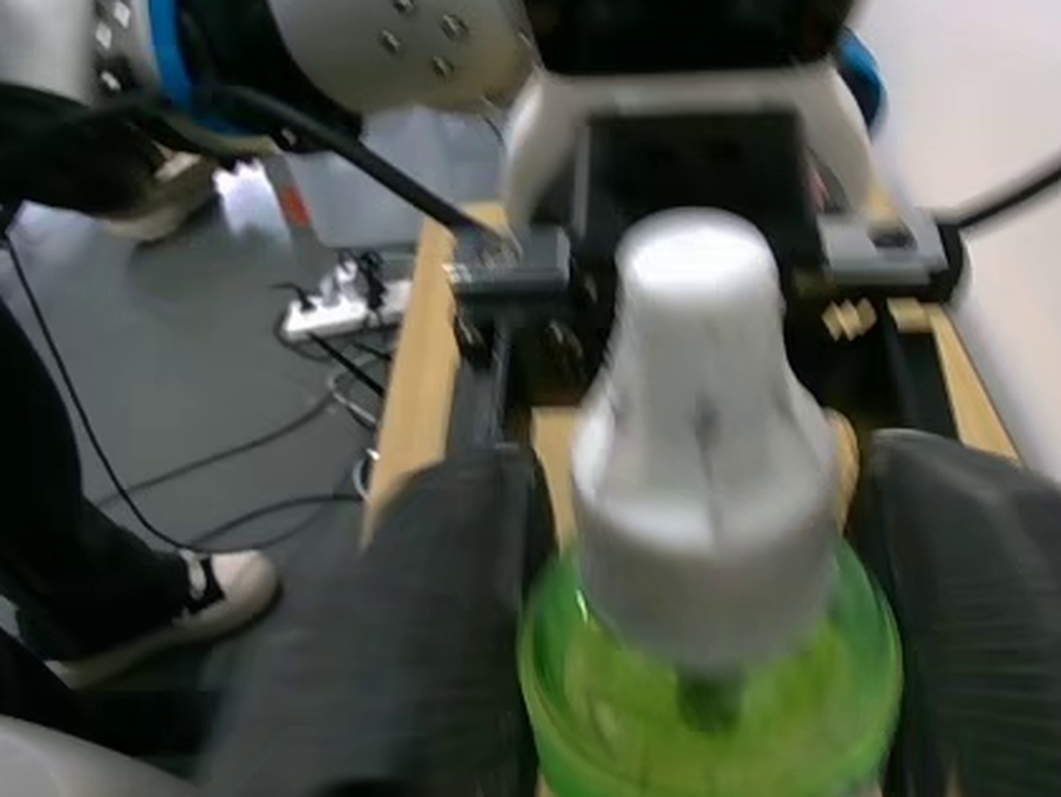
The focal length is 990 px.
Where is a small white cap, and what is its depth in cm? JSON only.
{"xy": [701, 455], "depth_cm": 8.0}
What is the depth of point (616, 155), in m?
0.148
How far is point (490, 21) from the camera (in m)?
0.223
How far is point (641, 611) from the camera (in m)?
0.086
